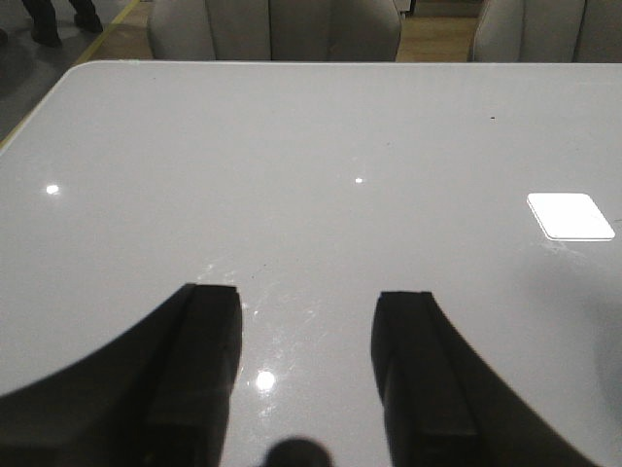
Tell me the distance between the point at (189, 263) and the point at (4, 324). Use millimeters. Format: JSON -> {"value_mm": 152}
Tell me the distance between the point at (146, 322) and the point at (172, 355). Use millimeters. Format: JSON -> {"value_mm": 10}
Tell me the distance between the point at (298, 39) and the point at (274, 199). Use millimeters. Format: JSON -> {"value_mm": 607}
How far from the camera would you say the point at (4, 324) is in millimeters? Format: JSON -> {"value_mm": 390}
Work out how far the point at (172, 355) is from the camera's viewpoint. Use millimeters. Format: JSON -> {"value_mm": 90}
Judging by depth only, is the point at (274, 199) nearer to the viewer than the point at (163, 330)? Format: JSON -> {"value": false}
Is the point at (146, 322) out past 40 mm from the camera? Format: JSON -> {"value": true}
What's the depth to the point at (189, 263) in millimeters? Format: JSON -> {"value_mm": 445}
